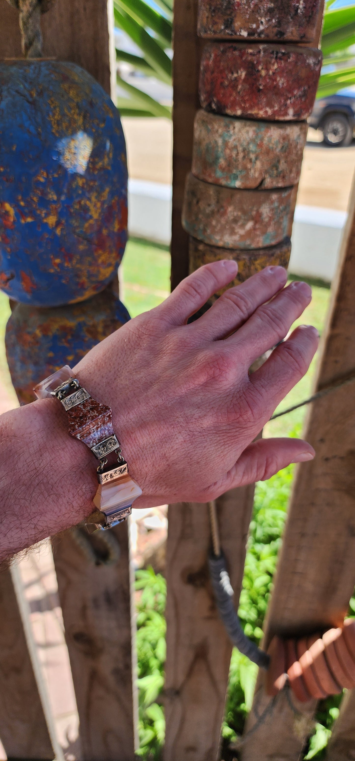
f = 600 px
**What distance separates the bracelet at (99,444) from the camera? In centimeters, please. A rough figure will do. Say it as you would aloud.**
twenty-six centimetres

